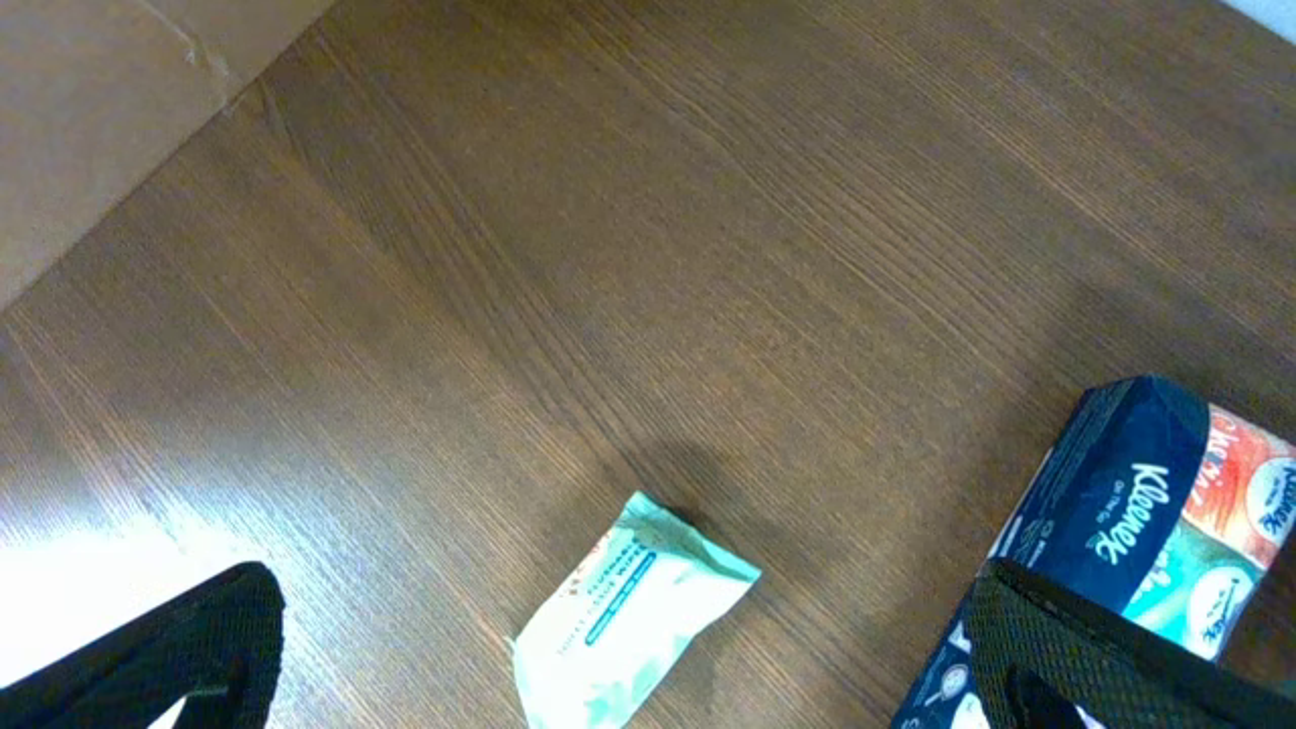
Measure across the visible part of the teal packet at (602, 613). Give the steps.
True span ≈ 6.3 cm
Edge pixels: (564, 581), (670, 669)
Span in the image = sqrt((670 - 564)^2 + (669 - 581)^2) = 138 px
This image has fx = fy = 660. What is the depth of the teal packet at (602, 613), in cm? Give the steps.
Distance from the camera = focal length * true span / span in the image = 660 * 6.3 / 138 = 30.1 cm
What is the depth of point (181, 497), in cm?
37.2
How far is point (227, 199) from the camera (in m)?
0.409
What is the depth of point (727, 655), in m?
0.322
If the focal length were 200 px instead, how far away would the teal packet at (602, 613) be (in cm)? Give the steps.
Distance from the camera = focal length * true span / span in the image = 200 * 6.3 / 138 = 9.1 cm
